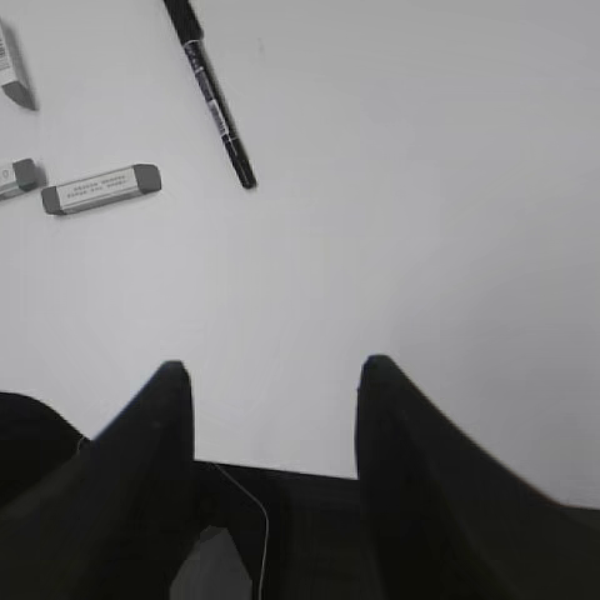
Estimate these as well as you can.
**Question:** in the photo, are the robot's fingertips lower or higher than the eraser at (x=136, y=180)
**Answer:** Lower

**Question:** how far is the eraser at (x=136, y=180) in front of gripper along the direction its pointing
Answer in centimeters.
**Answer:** 23 centimeters

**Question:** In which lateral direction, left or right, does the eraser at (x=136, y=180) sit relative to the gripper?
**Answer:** Left

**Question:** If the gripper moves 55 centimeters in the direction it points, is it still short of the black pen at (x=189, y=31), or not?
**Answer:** No

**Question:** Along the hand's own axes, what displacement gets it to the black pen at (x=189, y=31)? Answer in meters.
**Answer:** 0.04 meters to the left, 0.05 meters up, 0.28 meters forward

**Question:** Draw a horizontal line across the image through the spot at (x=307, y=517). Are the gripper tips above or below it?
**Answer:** Above

